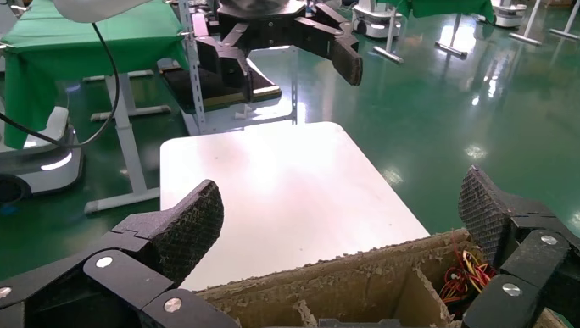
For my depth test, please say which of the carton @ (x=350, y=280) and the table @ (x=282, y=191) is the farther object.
table
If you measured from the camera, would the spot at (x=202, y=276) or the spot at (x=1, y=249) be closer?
spot at (x=202, y=276)
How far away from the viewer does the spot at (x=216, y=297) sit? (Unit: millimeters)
385
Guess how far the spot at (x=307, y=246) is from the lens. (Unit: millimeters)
828
